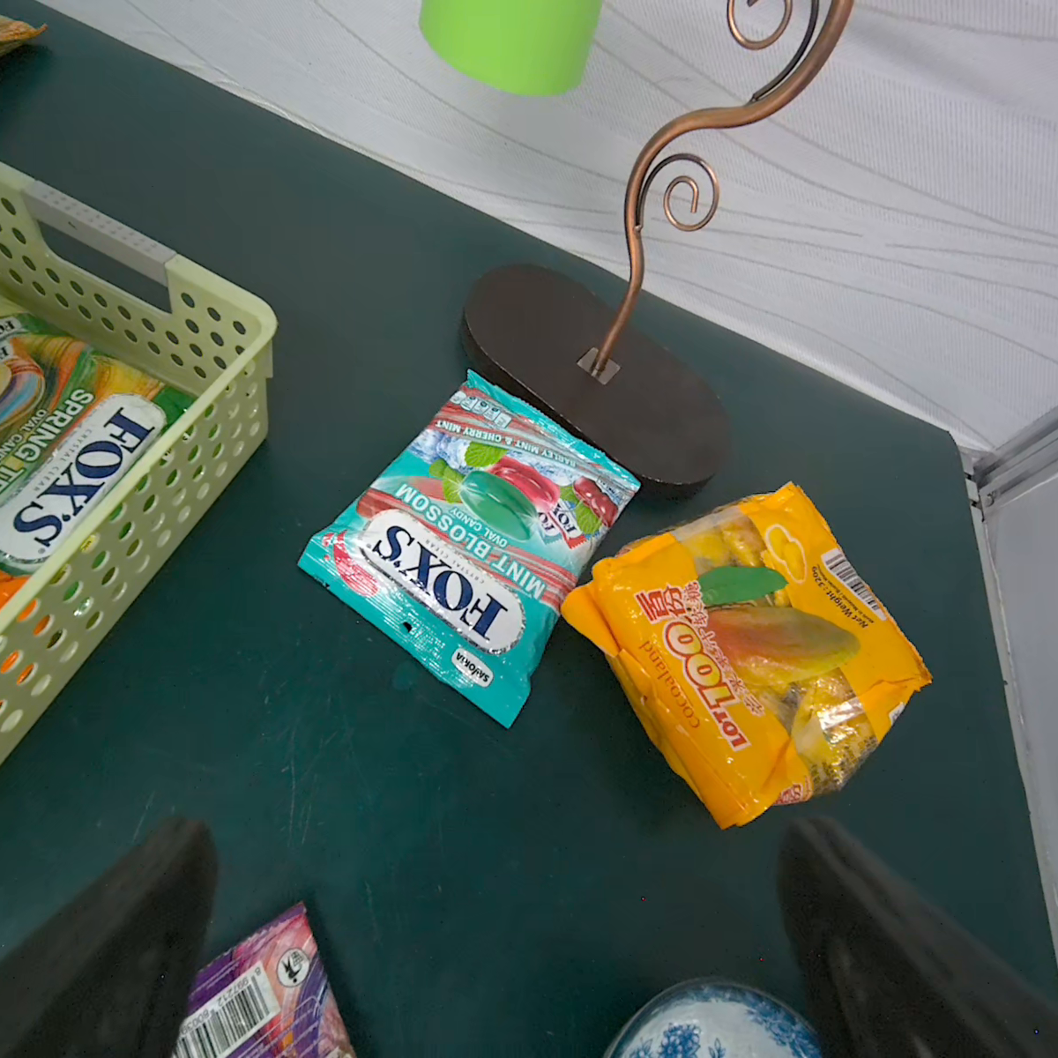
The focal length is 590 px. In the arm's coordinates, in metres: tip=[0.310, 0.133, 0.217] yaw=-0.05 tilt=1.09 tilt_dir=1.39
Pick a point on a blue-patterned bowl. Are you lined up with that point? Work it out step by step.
Blue-patterned bowl: pixel (711, 1024)
Going straight down, the gripper lands at: (375, 917)
Offset right in the image ≈ 0.133 m
Offset up in the image ≈ -0.033 m
Image right, in the arm's axes = (cos(yaw), sin(yaw)) = (cos(-0.05), sin(-0.05)) = (0.999, -0.050)
Image up, in the arm's axes = (-sin(yaw), cos(yaw)) = (0.050, 0.999)
Move = offset right × image right + offset up × image up = 0.133 × (0.999, -0.050) + (-0.033) × (0.050, 0.999) = (0.131, -0.040) m
Goal = tip + move = (0.310, 0.133) + (0.131, -0.040) = (0.441, 0.093) m
Distance to move = √(0.131² + (-0.040)²) = 0.137 m
Lined up (within 0.02 m)? 0.137 ≥ 0.02, so no
